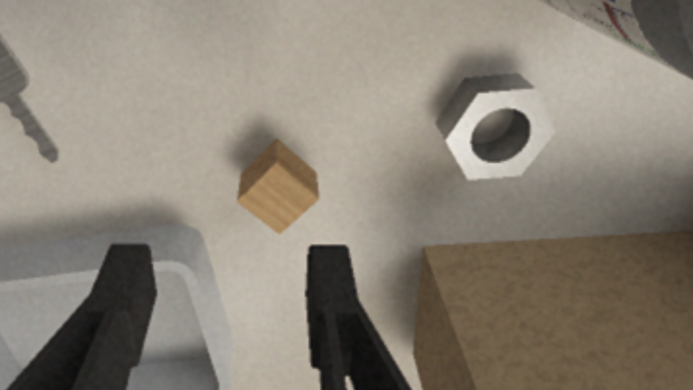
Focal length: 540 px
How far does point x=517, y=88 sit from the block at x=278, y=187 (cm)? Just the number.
8.6
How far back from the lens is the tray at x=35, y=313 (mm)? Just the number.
236
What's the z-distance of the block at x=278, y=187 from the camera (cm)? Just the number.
19.6
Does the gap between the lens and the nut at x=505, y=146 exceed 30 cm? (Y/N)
N
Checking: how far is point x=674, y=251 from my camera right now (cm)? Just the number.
23.8
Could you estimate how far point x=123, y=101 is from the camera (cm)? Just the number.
19.6
